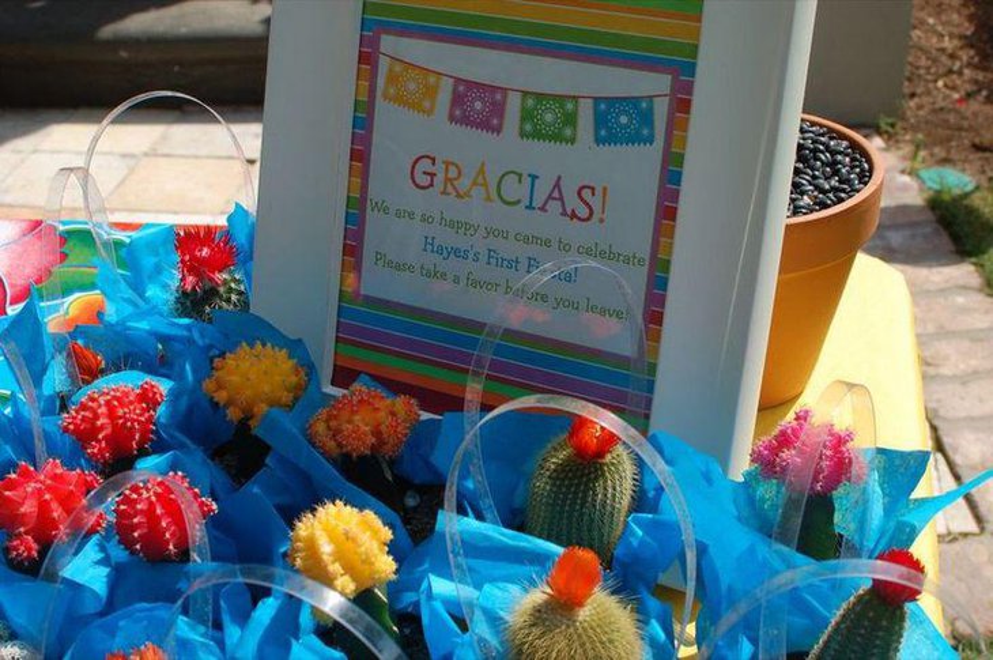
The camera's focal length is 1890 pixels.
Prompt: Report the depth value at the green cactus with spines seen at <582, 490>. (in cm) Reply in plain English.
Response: Maybe 97.2 centimeters.

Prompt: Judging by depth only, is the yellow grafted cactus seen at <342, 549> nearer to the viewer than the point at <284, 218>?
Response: yes

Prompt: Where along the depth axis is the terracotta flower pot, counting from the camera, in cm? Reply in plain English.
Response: Its depth is about 114.3 centimeters.

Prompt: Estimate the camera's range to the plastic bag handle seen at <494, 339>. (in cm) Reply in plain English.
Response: That's 97.4 centimeters.

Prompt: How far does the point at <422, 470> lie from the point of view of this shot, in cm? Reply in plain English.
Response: I'd estimate 105.6 centimeters.

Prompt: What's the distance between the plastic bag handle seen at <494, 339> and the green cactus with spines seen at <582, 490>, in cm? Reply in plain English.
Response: approx 9.0 centimeters

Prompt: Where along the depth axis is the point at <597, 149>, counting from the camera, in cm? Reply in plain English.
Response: Roughly 101.5 centimeters from the viewpoint.

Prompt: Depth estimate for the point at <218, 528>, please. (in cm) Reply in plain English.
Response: Around 99.0 centimeters.

